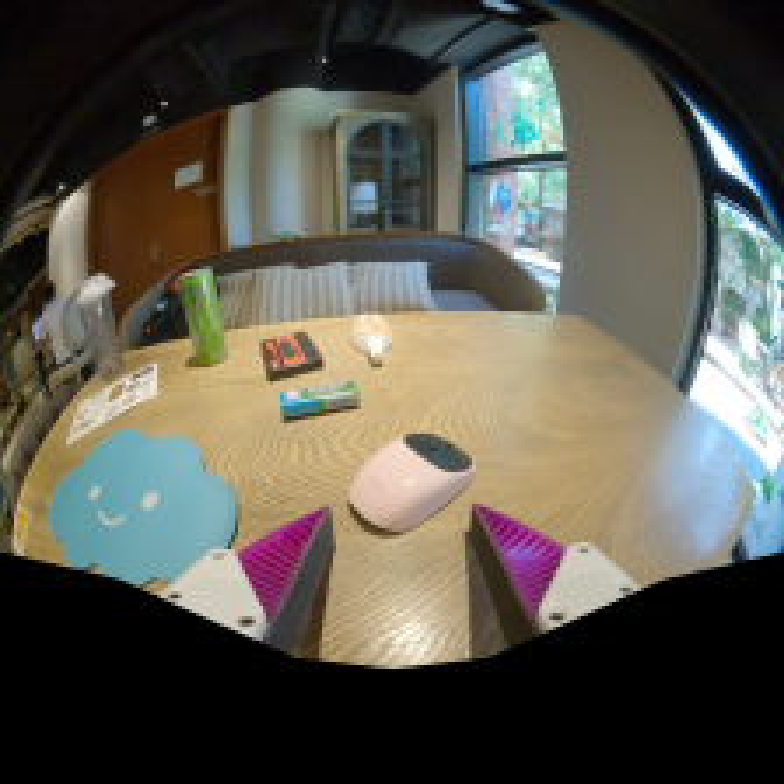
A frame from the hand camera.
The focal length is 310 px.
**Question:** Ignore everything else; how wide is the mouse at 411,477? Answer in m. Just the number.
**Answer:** 0.059

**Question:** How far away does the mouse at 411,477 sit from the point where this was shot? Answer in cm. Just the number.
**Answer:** 20.8

